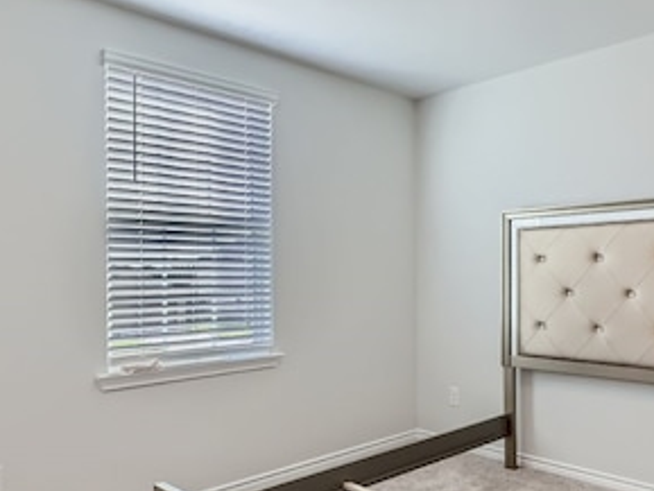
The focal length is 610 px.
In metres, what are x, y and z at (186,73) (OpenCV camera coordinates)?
(-0.61, -0.78, 2.98)

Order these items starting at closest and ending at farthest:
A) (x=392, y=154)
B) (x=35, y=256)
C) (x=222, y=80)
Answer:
(x=35, y=256) < (x=222, y=80) < (x=392, y=154)

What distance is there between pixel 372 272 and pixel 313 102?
1.01m

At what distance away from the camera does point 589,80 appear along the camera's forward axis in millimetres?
2935

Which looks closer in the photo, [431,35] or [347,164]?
[431,35]

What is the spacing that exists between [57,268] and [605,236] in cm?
235

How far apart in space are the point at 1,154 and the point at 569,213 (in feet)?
7.89

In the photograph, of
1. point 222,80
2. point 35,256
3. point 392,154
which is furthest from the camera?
point 392,154

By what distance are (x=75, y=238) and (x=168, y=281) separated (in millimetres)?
426

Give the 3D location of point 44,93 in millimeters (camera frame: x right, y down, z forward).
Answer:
(-1066, -581, 2636)

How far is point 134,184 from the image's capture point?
2.83m

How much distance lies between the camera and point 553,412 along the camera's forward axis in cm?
302

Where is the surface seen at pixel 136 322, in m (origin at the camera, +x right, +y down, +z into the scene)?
(-0.79, 0.34, 2.80)

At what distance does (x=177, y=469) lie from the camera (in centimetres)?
289

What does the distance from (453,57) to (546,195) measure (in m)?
0.86

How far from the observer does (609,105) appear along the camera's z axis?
112 inches

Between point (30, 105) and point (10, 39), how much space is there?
24 cm

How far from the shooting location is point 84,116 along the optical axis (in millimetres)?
2725

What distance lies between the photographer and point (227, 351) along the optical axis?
3.08m

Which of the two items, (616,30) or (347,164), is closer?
(616,30)

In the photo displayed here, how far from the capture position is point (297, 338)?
3.32 meters

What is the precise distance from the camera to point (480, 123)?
3479 millimetres

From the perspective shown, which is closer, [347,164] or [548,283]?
[548,283]
